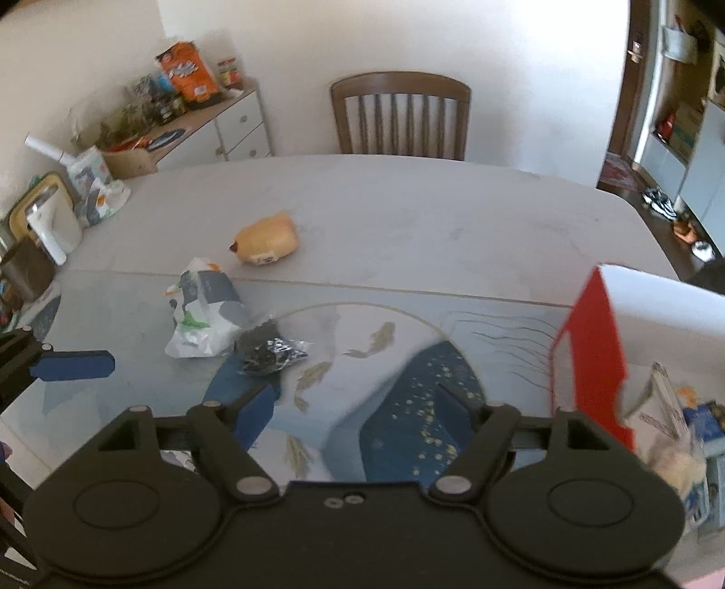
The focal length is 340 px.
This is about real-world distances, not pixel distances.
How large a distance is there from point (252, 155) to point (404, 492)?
123.2 cm

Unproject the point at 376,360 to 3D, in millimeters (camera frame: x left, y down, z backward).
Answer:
(-18, 44, -290)

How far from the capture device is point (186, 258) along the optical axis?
411mm

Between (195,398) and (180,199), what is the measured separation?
1.342 feet

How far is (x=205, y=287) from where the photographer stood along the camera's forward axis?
0.988ft

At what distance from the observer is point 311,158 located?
54.8cm

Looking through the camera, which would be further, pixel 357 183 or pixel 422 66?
pixel 422 66

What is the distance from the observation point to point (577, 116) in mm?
837

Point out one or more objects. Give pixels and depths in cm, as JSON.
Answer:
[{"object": "box", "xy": [594, 357], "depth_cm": 18.0}, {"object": "sideboard", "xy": [199, 132], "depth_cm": 76.9}, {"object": "yellow bun-shaped toy", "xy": [268, 239], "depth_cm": 35.2}, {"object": "small dark crinkled wrapper", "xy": [269, 351], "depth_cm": 27.8}, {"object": "painted mat", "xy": [408, 362], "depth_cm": 28.6}, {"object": "wooden chair", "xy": [401, 118], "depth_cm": 102.2}]

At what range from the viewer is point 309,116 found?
3.572 feet

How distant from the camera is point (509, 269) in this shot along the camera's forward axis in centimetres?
34.2

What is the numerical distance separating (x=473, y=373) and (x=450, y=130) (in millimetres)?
991

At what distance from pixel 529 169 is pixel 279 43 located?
1.002 metres

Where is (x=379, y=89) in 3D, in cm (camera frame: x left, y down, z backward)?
(-7.5, -70.9, -92.4)

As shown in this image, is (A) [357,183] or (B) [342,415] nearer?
(B) [342,415]

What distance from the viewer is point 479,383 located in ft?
0.872

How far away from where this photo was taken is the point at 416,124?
102.3 cm

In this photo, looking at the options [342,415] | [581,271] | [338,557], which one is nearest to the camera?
[338,557]
